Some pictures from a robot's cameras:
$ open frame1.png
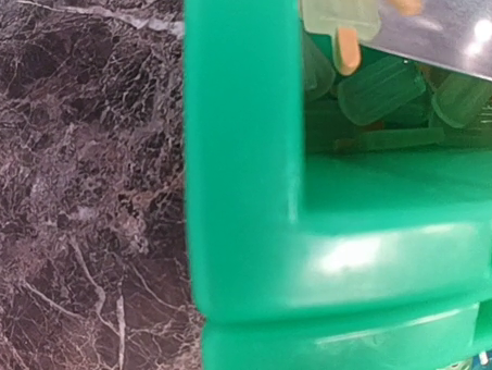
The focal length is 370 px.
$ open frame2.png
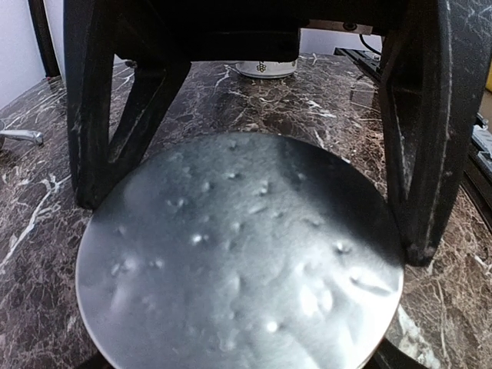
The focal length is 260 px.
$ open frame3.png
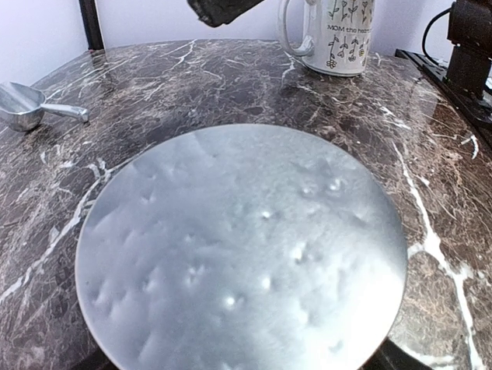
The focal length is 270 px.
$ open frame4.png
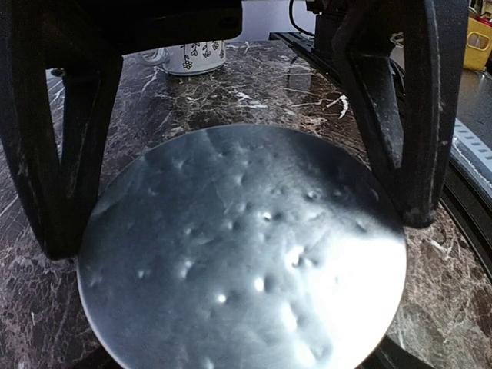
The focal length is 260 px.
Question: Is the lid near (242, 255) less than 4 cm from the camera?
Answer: No.

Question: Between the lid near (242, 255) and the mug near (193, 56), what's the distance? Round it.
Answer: About 29 cm.

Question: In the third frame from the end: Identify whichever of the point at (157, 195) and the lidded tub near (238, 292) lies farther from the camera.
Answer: The point at (157, 195).

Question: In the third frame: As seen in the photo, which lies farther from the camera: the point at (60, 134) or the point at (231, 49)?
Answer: The point at (231, 49).

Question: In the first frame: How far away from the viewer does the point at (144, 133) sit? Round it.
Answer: About 14 cm.

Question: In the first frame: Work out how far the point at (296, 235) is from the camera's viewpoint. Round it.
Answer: About 4 cm.

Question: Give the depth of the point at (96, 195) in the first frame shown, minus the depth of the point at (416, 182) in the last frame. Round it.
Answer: 10 cm.

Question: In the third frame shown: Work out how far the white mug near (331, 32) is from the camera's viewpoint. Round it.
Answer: About 26 cm.

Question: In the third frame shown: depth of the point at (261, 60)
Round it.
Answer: About 34 cm.

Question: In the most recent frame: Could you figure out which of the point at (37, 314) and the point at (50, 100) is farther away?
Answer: The point at (50, 100).

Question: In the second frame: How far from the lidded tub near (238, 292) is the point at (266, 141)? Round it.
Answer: About 5 cm.

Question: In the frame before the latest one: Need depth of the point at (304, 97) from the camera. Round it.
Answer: About 25 cm.

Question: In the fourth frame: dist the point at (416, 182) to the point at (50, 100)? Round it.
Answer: About 43 cm.

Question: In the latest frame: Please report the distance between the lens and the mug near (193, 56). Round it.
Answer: About 29 cm.

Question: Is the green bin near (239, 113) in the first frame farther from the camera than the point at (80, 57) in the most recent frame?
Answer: No.

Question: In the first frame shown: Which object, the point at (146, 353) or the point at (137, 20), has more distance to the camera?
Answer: The point at (146, 353).

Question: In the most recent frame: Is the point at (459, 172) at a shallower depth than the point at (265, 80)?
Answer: Yes.

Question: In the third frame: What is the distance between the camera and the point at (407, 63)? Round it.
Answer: About 37 cm.

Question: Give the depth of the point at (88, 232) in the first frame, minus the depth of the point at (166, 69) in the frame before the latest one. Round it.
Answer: -18 cm.

